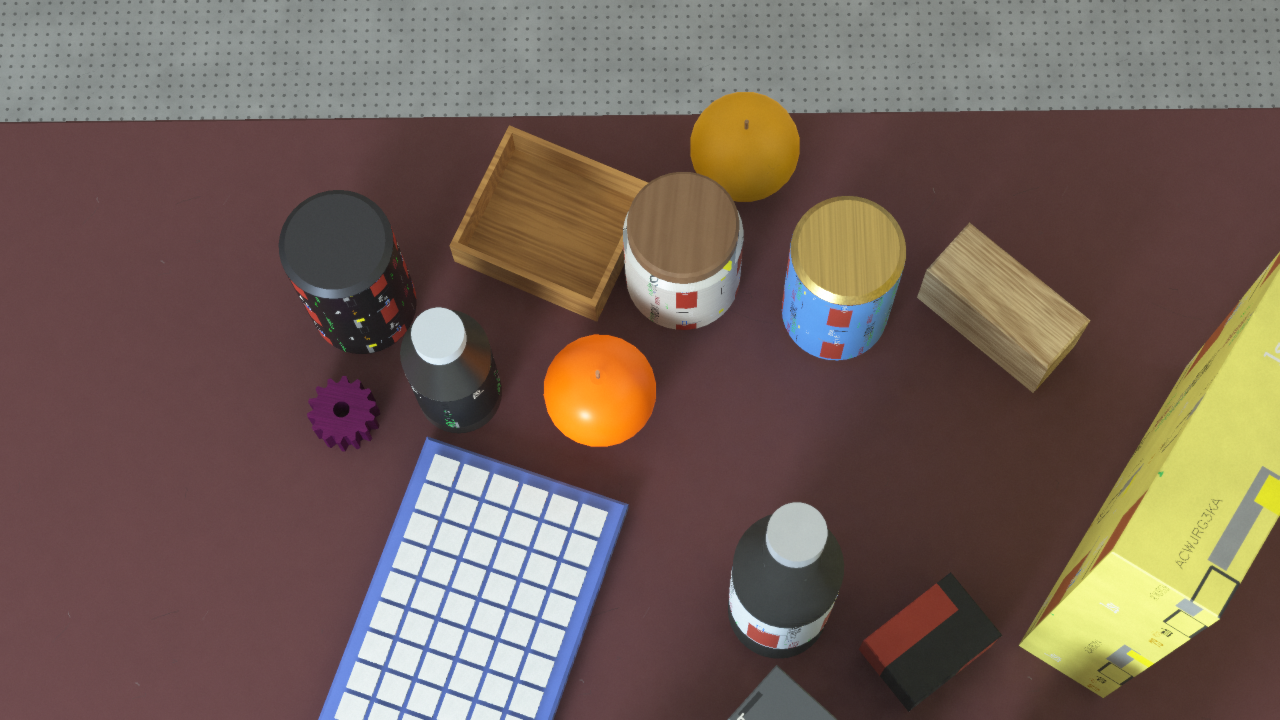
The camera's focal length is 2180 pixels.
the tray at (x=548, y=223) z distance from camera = 137 cm.
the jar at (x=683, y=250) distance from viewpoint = 126 cm.
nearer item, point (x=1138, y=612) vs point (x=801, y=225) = Point (x=1138, y=612).
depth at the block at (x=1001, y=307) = 129 cm.
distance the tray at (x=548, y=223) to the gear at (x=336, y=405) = 18 cm.
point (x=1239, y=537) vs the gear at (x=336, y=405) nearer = Point (x=1239, y=537).
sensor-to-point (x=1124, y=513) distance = 109 cm.
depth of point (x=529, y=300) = 136 cm.
